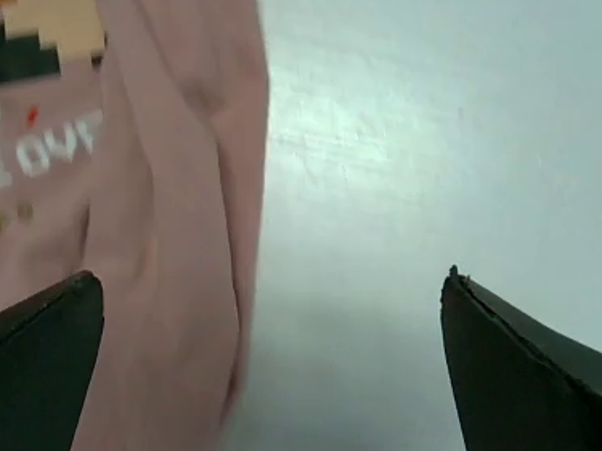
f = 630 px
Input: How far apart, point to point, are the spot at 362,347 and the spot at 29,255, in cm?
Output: 14.3 cm
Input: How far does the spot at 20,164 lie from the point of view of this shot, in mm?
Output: 259 mm
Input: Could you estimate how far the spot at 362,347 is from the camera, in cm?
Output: 26.6 cm
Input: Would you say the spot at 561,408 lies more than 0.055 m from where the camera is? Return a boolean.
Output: true
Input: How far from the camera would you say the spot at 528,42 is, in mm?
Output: 265 mm
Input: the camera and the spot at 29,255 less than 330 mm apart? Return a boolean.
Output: true
